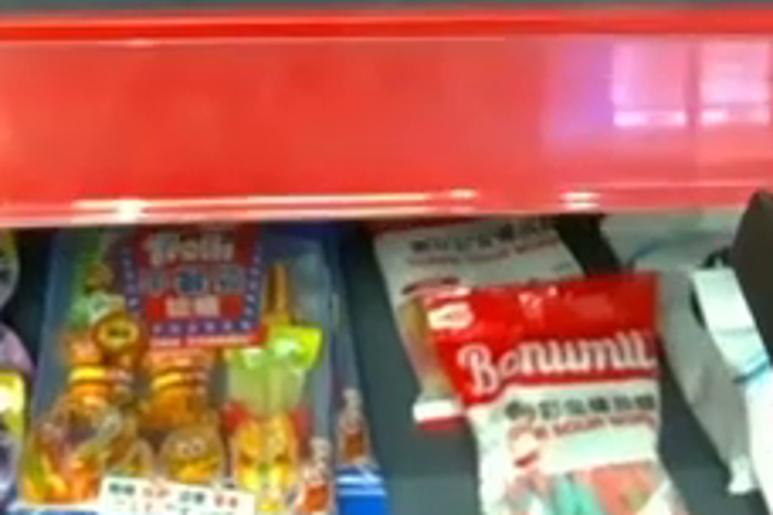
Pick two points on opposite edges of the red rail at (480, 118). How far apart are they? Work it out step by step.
Actual size: about 3.8 cm
Endpoints: (479, 15), (482, 211)
Size in the image = sqrt((482 - 479)^2 + (211 - 15)^2) = 196 px
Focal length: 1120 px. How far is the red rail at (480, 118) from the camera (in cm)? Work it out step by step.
Distance from the camera = focal length * actual size / size in the image = 1120 * 3.8 / 196 = 21.7 cm
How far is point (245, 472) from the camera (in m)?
0.537
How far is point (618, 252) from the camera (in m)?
0.644
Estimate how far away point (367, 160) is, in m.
0.210
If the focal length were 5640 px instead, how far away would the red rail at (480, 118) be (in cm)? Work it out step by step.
Distance from the camera = focal length * actual size / size in the image = 5640 * 3.8 / 196 = 109.3 cm
